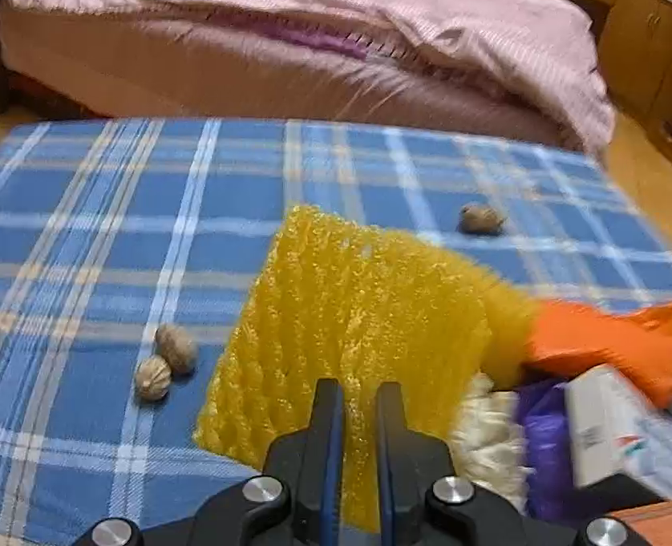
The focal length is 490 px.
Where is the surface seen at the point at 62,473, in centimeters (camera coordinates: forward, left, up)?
(16.3, 11.0, -7.9)

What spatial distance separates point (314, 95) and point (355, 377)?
88.4 centimetres

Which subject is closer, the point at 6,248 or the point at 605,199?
the point at 6,248

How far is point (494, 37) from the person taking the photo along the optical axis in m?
0.798

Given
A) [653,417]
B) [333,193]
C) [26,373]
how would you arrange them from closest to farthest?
[653,417] → [26,373] → [333,193]

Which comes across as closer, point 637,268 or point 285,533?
point 285,533

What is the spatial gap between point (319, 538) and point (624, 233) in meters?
0.381

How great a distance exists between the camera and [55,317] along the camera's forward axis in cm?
21.9

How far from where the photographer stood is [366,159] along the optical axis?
373 mm

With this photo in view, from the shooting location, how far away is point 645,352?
7.41 inches

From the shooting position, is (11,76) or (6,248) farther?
(11,76)

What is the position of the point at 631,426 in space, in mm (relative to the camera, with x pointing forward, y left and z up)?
(154, -109, -58)

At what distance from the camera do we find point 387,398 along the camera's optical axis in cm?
10.9

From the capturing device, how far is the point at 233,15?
0.969m

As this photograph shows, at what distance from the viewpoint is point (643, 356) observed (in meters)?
0.186

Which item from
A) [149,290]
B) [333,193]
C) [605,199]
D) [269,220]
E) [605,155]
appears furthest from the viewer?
[605,155]

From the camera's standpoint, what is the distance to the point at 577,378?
0.175 m

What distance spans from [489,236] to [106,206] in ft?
0.828

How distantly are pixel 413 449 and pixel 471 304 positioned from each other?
2.08 inches

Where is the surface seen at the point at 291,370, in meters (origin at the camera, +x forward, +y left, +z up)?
(0.119, 0.011, -0.024)

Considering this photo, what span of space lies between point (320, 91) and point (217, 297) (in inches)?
29.80

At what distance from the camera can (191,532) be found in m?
0.064
